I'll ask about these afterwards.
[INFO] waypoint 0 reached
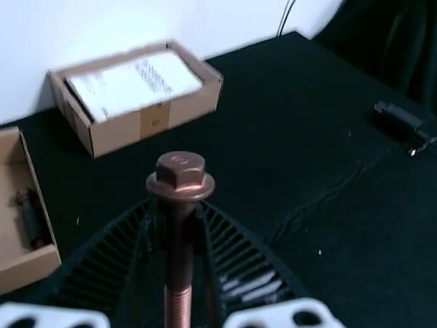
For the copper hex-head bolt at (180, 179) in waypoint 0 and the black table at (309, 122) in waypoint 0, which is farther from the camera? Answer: The black table
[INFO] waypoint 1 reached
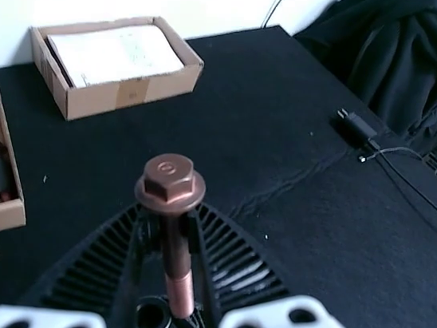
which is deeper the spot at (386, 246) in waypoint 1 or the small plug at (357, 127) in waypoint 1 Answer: The small plug at (357, 127) in waypoint 1
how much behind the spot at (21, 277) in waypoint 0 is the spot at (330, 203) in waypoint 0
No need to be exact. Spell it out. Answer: One hundred twenty-one millimetres
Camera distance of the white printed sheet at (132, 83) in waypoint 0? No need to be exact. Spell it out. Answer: Four hundred fifty-four millimetres
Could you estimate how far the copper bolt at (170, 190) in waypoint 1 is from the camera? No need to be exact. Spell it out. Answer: One hundred nineteen millimetres
